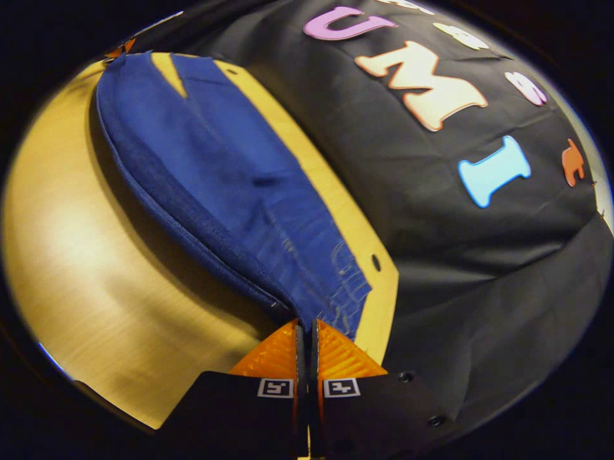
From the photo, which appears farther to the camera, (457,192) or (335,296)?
(457,192)

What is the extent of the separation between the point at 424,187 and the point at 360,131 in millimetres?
251

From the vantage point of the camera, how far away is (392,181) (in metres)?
0.52

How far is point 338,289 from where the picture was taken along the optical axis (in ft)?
1.08

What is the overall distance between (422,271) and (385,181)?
16.59 inches

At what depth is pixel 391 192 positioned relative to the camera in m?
0.54

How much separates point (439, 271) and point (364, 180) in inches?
19.34

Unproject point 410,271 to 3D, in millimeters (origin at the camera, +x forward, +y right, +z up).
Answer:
(690, 395, -179)

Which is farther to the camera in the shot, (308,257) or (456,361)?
(456,361)

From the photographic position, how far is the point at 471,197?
44.5 cm

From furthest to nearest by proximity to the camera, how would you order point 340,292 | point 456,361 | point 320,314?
point 456,361
point 340,292
point 320,314

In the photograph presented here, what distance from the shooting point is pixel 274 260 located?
0.25 m

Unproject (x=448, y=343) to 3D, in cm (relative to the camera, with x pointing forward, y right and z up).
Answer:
(51.4, 53.0, -48.1)

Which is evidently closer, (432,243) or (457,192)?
(457,192)

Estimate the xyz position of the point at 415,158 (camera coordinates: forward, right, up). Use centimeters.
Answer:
(46.2, 28.9, 21.9)

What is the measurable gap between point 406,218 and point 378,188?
0.456ft

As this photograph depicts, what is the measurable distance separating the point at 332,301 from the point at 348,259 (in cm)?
13.7

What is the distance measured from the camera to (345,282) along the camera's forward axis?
1.174ft

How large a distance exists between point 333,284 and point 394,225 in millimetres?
384

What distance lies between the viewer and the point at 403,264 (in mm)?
693

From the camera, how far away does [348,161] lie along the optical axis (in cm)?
55.6

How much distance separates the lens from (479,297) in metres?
0.55

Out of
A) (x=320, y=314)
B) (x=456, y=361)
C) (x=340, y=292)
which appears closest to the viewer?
(x=320, y=314)
